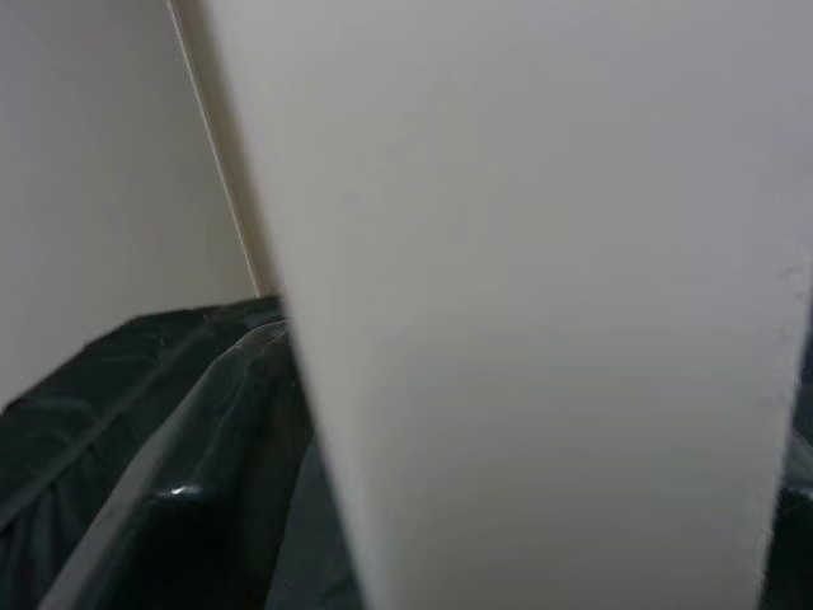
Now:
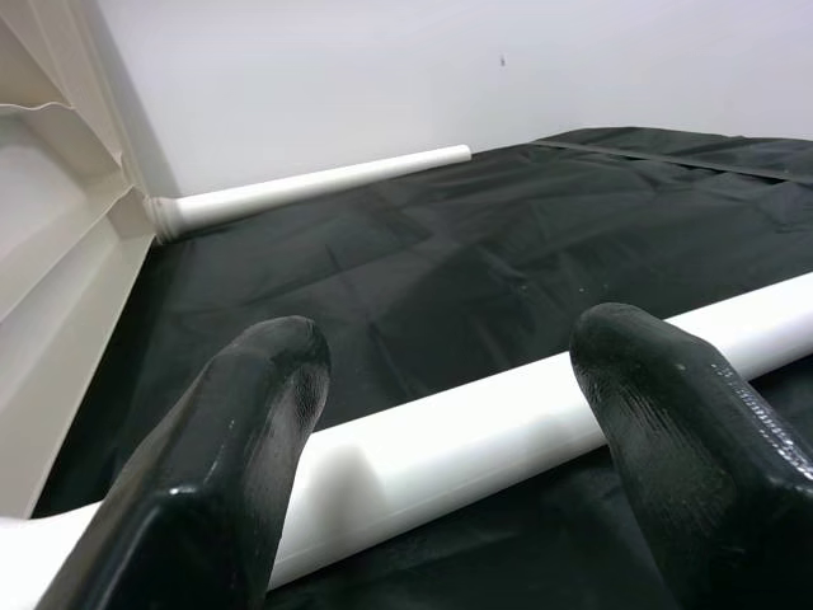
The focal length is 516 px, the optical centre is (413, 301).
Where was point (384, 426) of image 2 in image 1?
out of view
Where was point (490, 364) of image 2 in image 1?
out of view
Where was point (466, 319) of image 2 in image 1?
out of view
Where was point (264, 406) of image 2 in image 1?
on the gripper
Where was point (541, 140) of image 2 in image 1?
out of view
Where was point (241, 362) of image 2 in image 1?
on the gripper
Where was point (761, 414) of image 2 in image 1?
on the gripper
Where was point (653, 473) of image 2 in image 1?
on the gripper
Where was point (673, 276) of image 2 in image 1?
out of view
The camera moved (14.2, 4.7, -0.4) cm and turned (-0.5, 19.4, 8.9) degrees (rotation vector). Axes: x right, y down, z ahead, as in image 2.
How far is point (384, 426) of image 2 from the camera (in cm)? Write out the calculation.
In image 1: out of view, so can't triangulate
Depth ≈ 16.7 cm
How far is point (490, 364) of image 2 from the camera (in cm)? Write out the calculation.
In image 1: out of view, so can't triangulate
Depth ≈ 23.7 cm
